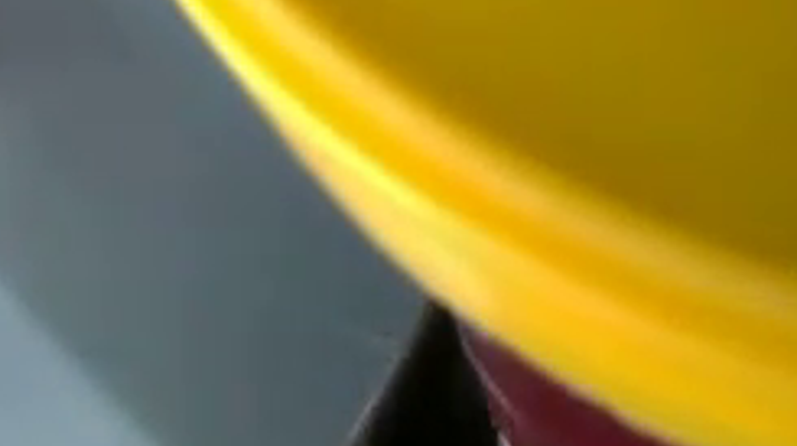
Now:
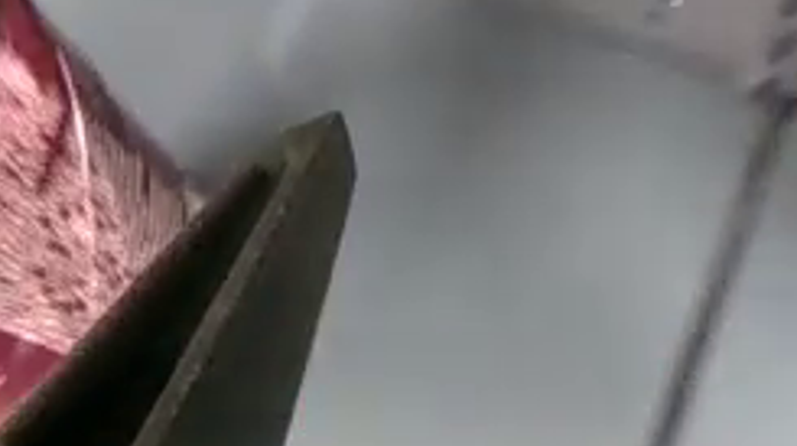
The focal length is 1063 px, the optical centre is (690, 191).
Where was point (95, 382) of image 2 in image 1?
on the gripper
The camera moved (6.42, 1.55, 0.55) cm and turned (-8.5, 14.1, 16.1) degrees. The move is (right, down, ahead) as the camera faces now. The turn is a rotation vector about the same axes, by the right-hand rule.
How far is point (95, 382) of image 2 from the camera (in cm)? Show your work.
In image 1: it moves with the camera, so can't triangulate
Depth by eye ≈ 8.2 cm
